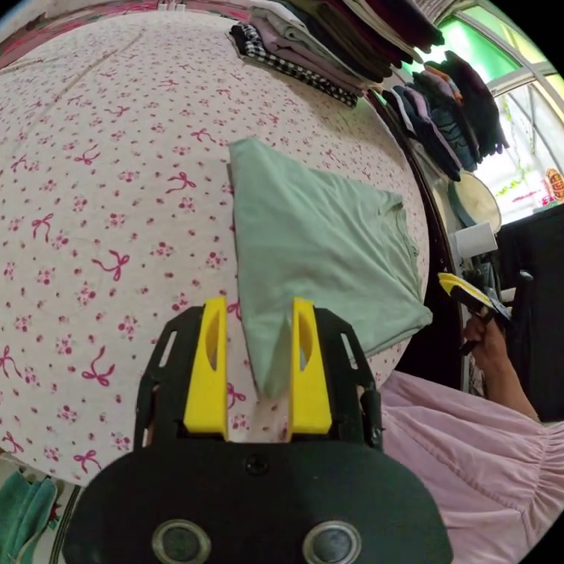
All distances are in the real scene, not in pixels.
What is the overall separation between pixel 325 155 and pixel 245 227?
0.737 ft

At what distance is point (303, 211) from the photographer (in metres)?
0.19

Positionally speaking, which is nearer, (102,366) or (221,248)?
(102,366)

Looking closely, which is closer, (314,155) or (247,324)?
(247,324)

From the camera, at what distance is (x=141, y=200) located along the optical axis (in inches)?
5.96

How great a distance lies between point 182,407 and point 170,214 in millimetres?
160

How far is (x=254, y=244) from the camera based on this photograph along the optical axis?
17.6cm

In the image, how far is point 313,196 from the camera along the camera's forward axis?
21.3 cm

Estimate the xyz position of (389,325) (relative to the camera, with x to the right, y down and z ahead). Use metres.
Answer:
(0.144, 0.054, 0.258)

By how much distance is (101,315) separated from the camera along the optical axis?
0.12 m

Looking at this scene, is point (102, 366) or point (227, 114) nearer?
point (102, 366)

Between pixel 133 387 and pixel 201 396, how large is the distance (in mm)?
103

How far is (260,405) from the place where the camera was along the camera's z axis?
0.16m

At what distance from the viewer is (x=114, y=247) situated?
13.3cm

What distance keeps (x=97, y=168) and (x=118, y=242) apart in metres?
0.09

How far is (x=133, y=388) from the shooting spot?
117 mm

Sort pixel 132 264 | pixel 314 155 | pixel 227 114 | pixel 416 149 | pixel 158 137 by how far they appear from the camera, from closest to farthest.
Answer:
1. pixel 132 264
2. pixel 158 137
3. pixel 227 114
4. pixel 314 155
5. pixel 416 149

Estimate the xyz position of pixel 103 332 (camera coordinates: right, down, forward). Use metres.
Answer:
(-0.130, 0.034, 0.116)

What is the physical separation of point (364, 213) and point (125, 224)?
0.921 ft

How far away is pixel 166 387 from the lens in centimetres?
6.4

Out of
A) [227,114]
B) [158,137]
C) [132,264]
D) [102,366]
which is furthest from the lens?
[227,114]

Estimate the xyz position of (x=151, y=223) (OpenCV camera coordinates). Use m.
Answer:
(-0.108, -0.052, 0.153)

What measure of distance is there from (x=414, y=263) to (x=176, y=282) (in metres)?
0.38
